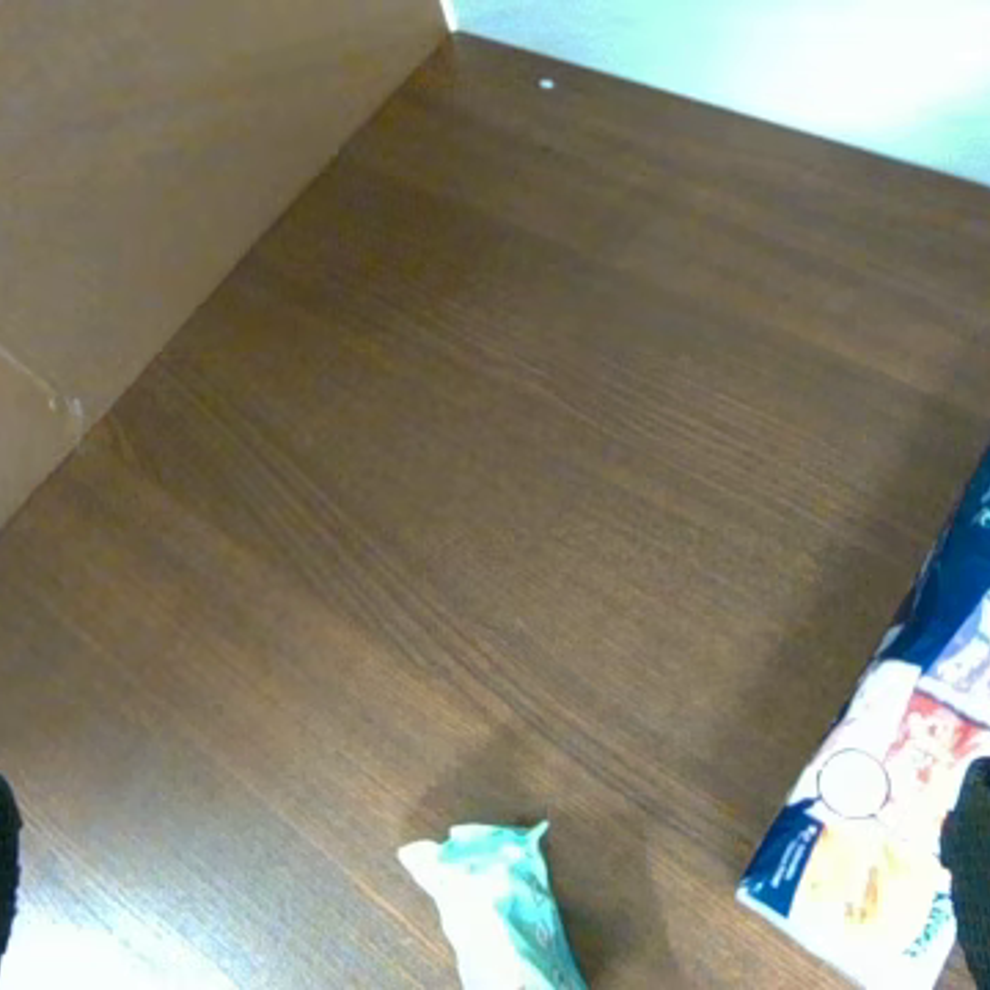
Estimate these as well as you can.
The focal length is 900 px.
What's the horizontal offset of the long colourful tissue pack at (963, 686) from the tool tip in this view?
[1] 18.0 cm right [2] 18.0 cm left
1
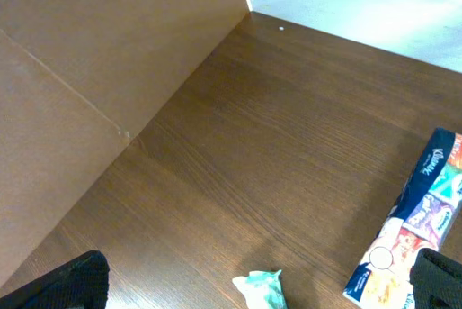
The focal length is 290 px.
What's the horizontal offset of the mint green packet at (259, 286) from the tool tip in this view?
1.5 cm left
